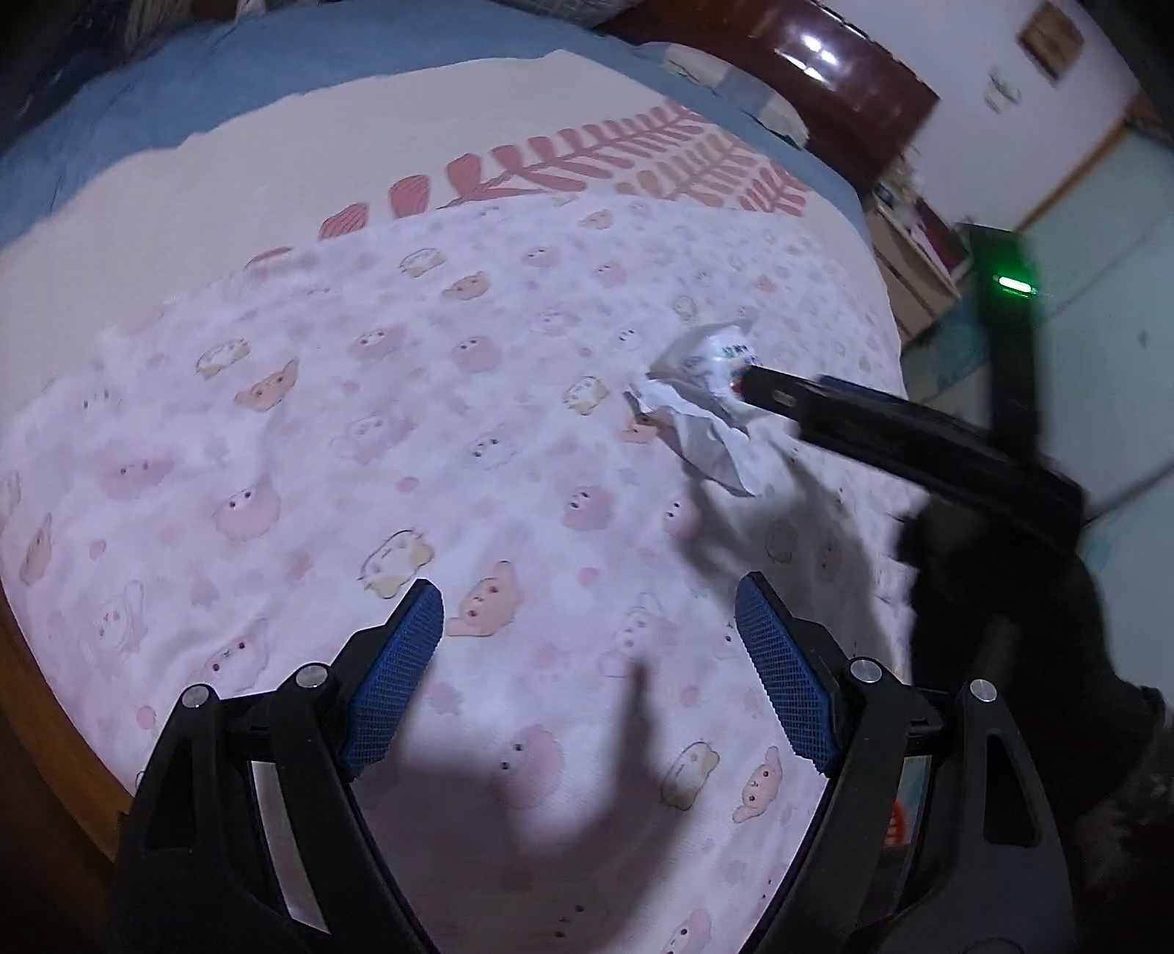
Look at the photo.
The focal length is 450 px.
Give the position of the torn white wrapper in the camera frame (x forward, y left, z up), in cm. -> (25.1, -7.4, 1.5)
